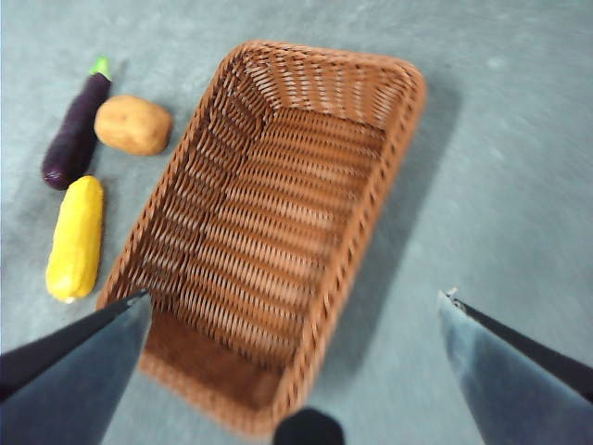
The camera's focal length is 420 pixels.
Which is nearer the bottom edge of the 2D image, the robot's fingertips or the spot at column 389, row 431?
the spot at column 389, row 431
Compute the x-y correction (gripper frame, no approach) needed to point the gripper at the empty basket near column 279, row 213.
left 2.1 centimetres, down 5.7 centimetres
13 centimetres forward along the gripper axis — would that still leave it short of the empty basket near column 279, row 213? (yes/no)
yes
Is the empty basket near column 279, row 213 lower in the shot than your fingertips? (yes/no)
no
